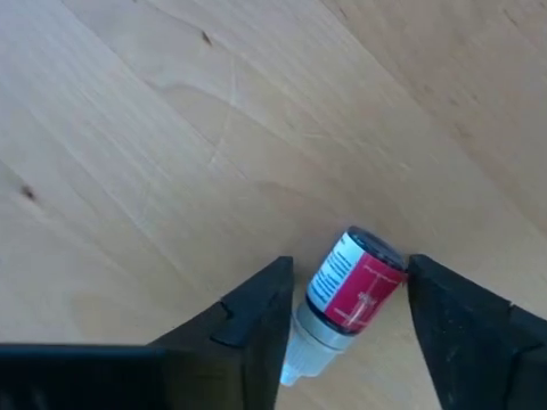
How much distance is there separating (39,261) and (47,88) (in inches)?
2.01

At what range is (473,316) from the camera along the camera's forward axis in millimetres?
64

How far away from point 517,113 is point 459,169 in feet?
0.070

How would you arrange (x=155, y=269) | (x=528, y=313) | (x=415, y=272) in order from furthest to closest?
(x=155, y=269)
(x=415, y=272)
(x=528, y=313)

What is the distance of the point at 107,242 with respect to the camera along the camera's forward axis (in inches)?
4.47

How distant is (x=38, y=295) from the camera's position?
0.391 feet

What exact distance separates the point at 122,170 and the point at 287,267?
0.055m

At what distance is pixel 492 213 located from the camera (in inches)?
3.91

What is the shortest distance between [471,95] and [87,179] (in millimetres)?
110

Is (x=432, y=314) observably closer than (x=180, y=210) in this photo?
Yes

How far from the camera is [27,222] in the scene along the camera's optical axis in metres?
0.115

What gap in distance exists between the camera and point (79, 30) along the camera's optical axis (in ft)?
0.342

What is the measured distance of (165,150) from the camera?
0.351 ft

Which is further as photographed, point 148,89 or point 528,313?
point 148,89

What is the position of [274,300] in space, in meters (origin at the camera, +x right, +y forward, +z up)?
(0.000, 0.082, -0.021)

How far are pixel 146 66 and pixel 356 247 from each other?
0.244 feet

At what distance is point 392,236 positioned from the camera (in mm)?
104

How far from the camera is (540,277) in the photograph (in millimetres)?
101

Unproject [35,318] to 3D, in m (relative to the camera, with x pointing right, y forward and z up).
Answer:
(-0.074, 0.121, -0.035)

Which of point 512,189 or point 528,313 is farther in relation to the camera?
point 512,189

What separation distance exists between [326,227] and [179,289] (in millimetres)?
48

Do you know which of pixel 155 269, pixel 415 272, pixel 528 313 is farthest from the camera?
pixel 155 269

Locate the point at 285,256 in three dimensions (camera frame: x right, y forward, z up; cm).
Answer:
(0.4, 10.5, -1.5)
